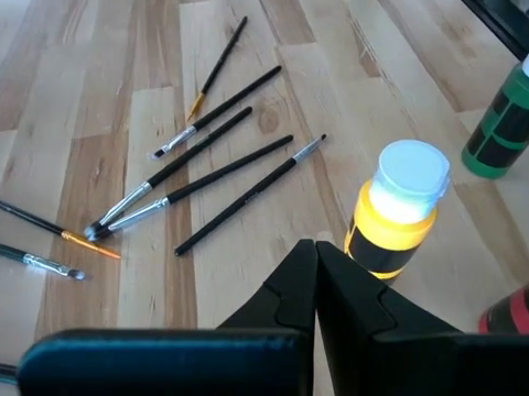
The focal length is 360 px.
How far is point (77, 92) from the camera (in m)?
0.306
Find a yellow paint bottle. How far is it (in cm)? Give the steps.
Location: (393, 219)
Endpoints: (362, 187), (431, 227)
Apparent size = √((431 − 362)² + (227 − 187)²) = 80 px
Real size ≈ 3.2 cm
Depth = focal length × real size / apparent size = 360 × 3.2 / 80 = 14.4 cm
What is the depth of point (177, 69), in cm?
32.5
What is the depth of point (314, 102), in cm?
30.0
